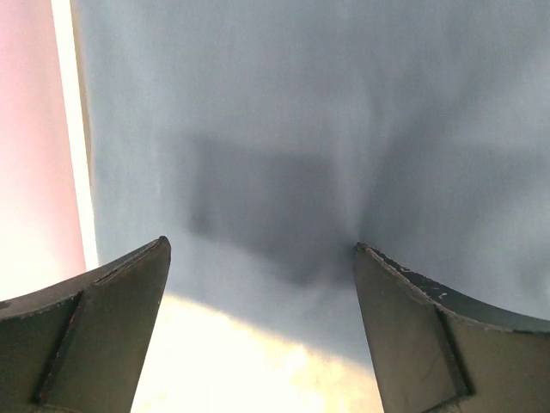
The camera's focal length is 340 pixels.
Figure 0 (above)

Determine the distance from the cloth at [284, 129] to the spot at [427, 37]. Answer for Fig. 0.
Close to 7 cm.

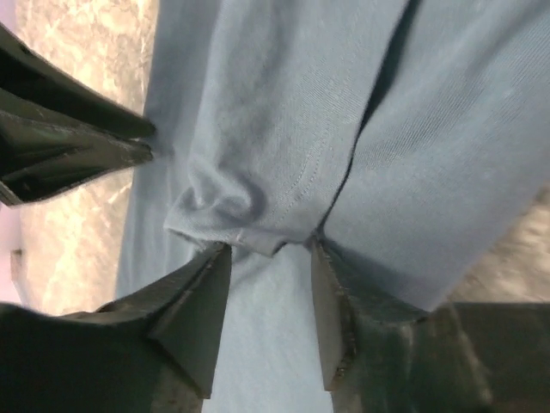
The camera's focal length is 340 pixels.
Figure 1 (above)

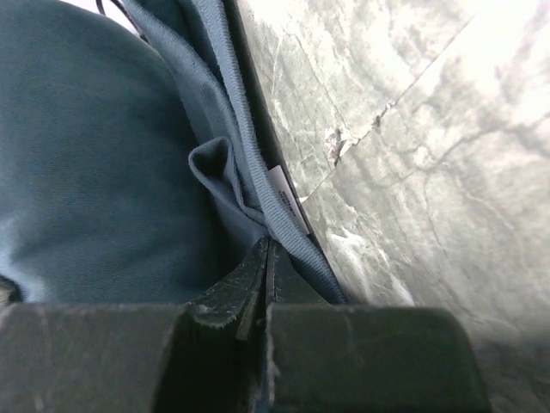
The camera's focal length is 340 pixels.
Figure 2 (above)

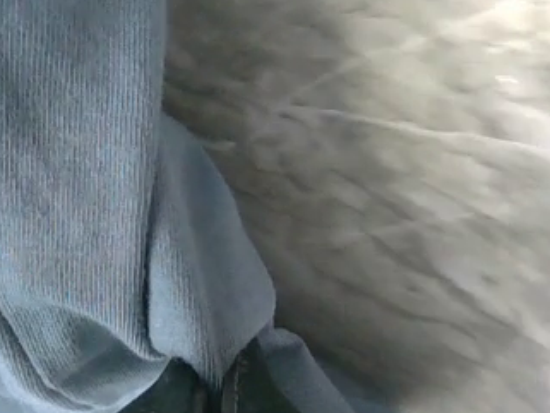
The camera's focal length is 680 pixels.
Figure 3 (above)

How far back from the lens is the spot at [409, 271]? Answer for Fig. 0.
11 cm.

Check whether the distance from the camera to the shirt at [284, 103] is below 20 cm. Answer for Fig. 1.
Yes

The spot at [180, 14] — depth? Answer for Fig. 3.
Depth: 15 cm.

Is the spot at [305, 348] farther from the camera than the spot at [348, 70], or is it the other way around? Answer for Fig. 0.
I'd go with the spot at [305, 348].

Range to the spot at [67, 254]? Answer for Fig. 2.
Approximately 11 cm.

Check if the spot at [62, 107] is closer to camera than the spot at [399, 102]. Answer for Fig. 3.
Yes

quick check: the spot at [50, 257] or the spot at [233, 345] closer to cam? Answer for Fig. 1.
The spot at [233, 345].

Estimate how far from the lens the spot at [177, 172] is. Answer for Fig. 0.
Its depth is about 18 cm.

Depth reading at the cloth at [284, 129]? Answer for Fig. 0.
Estimated at 16 cm.

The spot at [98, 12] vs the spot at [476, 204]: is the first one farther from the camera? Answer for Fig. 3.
No

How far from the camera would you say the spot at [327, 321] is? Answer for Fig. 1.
Estimated at 9 cm.

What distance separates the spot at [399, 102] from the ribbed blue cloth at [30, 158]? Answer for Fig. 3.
Looks like 7 cm.

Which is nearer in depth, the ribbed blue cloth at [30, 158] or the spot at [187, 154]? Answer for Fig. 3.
The closer one is the ribbed blue cloth at [30, 158].

